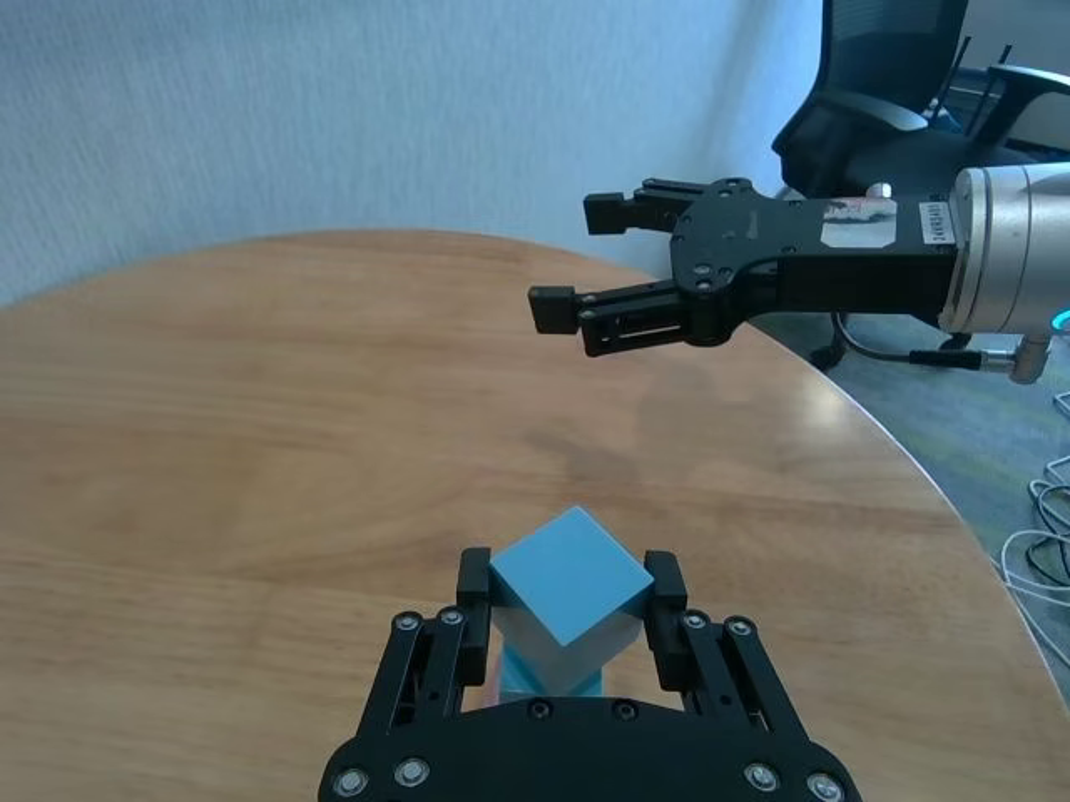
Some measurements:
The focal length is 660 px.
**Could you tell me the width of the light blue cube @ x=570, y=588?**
~4.1 cm

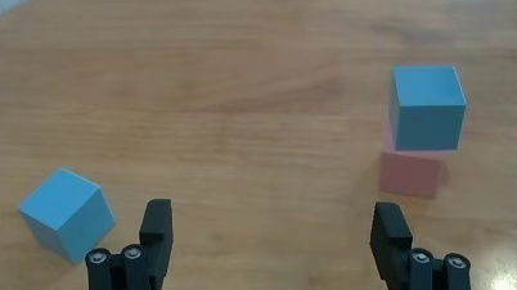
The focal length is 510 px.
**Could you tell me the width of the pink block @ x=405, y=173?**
~3.0 cm

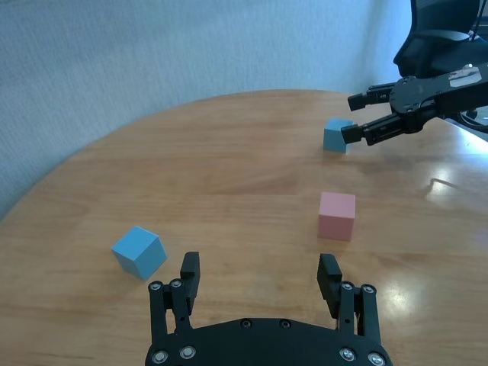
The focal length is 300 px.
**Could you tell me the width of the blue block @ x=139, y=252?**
~4.1 cm

